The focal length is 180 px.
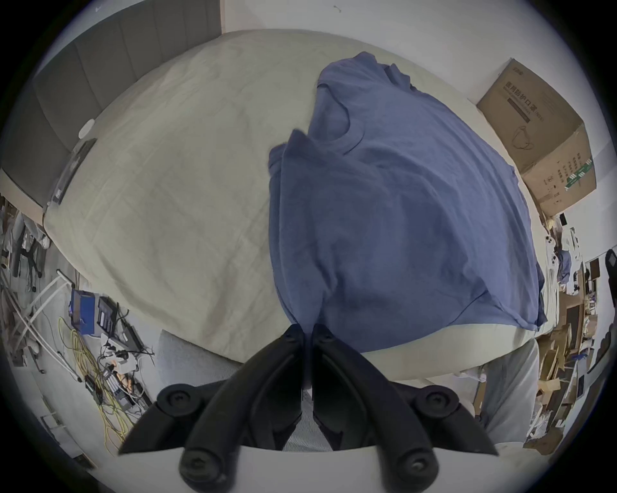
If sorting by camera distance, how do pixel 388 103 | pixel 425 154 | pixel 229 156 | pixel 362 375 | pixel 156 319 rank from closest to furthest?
pixel 362 375 → pixel 156 319 → pixel 229 156 → pixel 425 154 → pixel 388 103

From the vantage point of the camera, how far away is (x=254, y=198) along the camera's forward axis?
5.59 inches

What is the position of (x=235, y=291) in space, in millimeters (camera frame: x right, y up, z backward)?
(-54, -33, -125)

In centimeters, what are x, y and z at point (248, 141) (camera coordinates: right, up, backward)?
(-6.1, 10.7, -15.8)

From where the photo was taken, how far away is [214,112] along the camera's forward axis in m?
0.17

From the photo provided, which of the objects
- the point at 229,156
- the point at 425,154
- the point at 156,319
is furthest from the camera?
the point at 425,154

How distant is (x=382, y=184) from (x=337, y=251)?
0.09 metres

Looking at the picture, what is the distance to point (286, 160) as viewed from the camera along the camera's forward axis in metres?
0.15

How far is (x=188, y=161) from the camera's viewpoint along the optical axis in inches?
5.62

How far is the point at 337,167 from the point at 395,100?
0.23 m

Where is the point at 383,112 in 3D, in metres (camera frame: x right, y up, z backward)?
(0.110, 0.198, -0.205)

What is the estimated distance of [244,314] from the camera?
123 millimetres

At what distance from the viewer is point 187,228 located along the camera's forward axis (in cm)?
12.6

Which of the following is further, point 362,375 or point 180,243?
point 180,243

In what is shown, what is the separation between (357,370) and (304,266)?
0.08 metres

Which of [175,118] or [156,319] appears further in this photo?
[175,118]

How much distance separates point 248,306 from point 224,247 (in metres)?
0.05

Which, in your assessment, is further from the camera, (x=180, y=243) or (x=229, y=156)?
(x=229, y=156)

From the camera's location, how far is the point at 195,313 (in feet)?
0.38

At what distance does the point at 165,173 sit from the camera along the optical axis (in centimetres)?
13.6

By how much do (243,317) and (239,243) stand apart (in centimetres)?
5.5

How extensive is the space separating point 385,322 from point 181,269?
175 millimetres

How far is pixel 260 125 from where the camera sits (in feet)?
0.55
